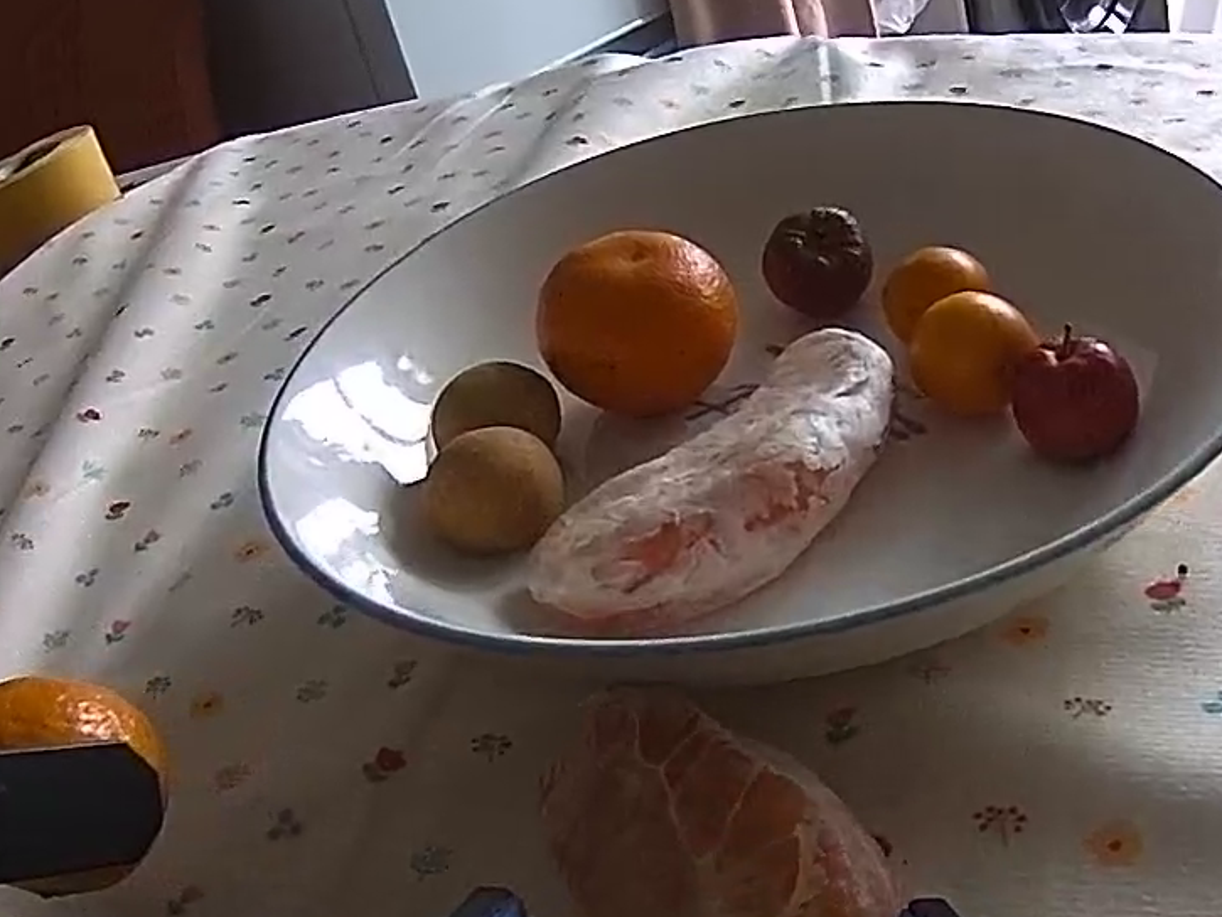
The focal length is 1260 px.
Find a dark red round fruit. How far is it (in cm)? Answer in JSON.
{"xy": [1072, 391], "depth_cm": 22.8}
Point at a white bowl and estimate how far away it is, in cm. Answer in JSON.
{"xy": [1101, 233], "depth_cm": 26.5}
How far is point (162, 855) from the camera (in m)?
0.220
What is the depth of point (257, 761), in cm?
23.4
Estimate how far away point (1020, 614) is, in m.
0.216
